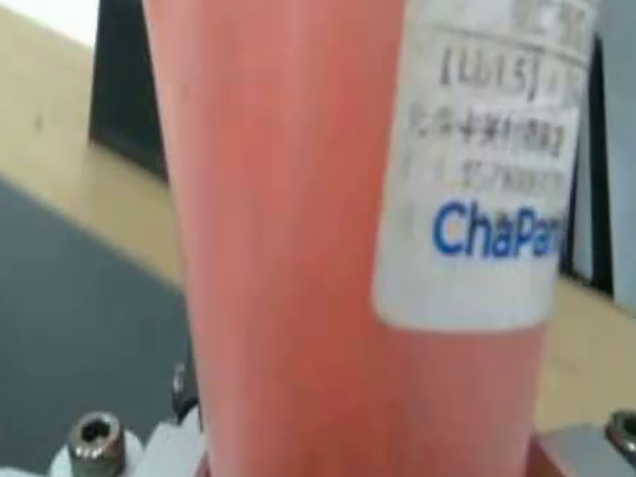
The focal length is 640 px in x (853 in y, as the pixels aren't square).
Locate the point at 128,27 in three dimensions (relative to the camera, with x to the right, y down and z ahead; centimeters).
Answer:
(-12.3, -10.2, 40.5)

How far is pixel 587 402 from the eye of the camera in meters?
0.37

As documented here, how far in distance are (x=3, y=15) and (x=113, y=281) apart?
37.4 centimetres

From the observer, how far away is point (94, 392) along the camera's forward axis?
0.869 ft

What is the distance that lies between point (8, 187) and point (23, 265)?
7.1 centimetres

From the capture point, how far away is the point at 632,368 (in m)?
0.41

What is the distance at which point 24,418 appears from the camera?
242 mm

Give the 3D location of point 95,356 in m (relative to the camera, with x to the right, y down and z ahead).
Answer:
(-0.101, 0.040, 0.280)

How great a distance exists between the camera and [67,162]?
41.2 cm

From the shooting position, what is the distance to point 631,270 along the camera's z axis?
8.451 feet

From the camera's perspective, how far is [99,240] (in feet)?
1.13

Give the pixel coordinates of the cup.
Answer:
(343, 186)

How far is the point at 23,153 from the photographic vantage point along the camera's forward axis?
15.90 inches
